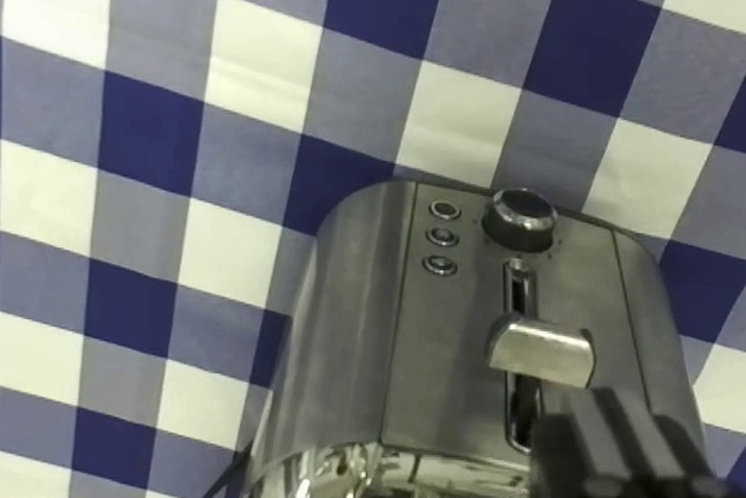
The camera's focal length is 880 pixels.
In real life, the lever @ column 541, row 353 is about 3 centimeters long.
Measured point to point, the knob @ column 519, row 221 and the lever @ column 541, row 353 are 8 centimeters apart.
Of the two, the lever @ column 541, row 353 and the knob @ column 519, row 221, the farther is the knob.
